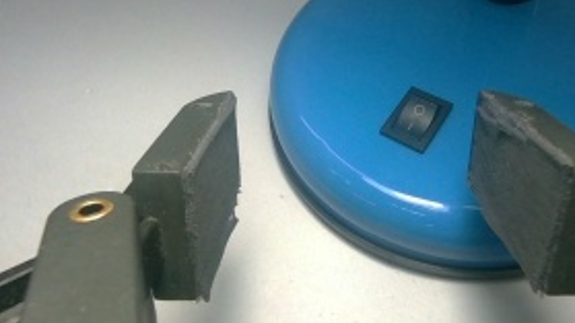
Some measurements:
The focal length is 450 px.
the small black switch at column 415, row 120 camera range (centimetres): 14.0
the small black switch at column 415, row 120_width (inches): 0.6
